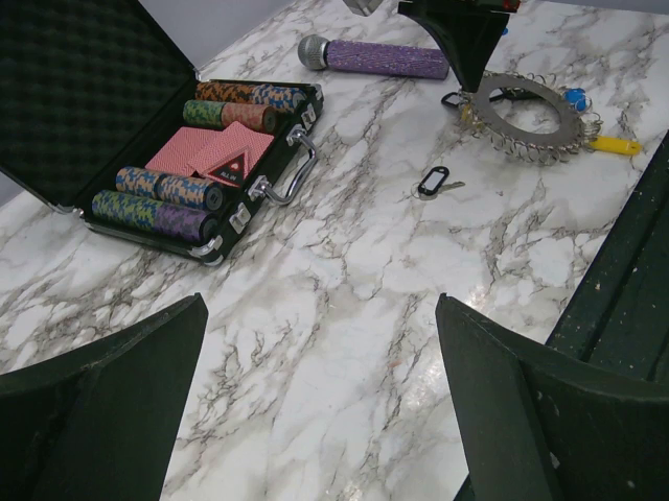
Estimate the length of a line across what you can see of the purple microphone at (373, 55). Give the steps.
Physical span: about 4.1 cm
Edge pixels: (372, 72), (374, 43)
Span in the image = sqrt((374 - 372)^2 + (72 - 43)^2) = 29 px
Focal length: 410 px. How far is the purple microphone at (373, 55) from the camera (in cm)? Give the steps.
Distance = focal length * physical span / span in the image = 410 * 4.1 / 29 = 58.0 cm
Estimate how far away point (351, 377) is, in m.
0.351
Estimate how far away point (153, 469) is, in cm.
10.9
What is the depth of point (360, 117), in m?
0.562
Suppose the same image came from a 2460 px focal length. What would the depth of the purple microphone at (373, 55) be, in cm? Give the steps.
Distance = focal length * physical span / span in the image = 2460 * 4.1 / 29 = 347.8 cm
